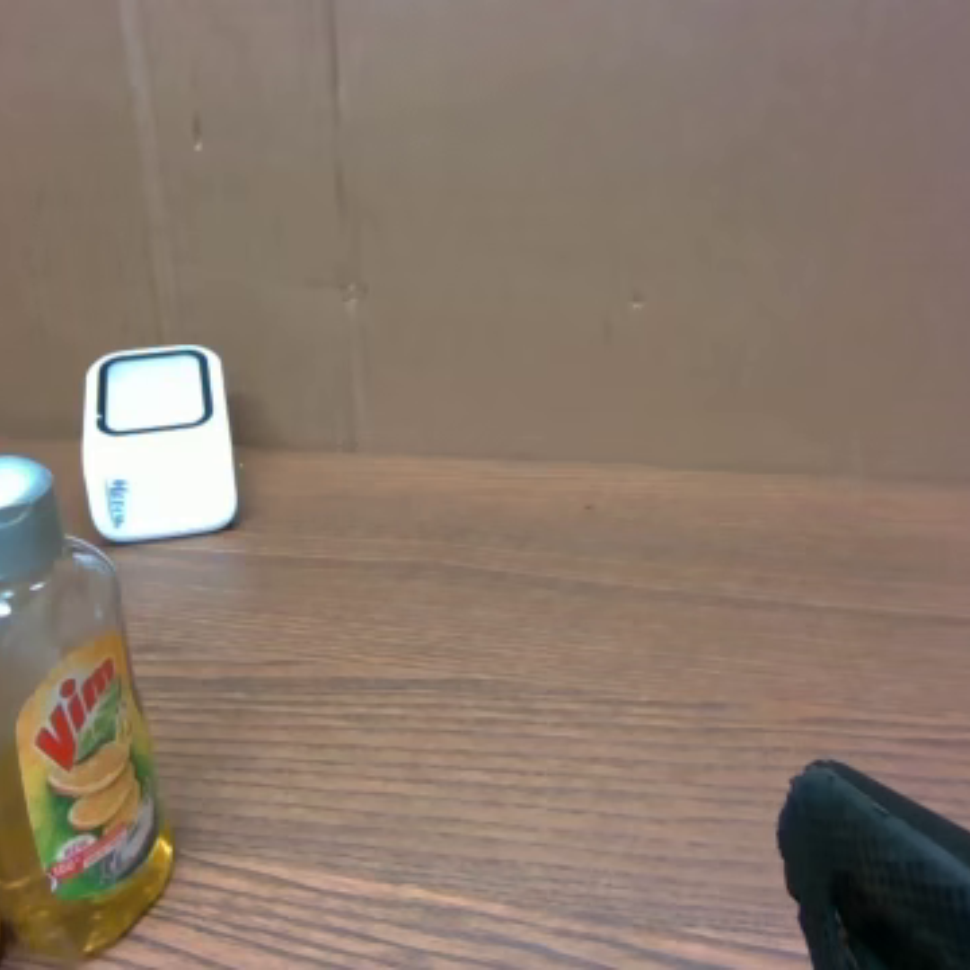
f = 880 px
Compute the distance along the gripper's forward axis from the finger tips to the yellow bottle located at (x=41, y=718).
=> around 0.125 m
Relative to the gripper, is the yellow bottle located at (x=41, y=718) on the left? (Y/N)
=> Y
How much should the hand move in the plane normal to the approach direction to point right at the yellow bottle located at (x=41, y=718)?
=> left: 0.093 m, down: 0.093 m
